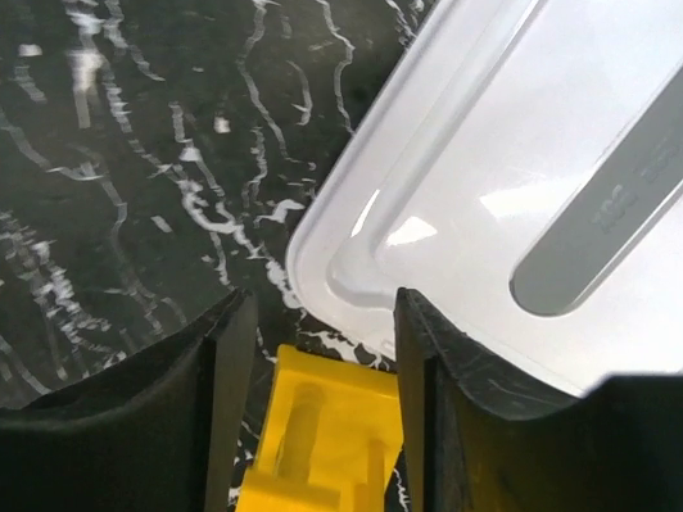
forward gap from the fingertips along the gripper's pointing direction to the lid @ (613, 177): 8.4cm
lateral correction for the lid @ (613, 177): right
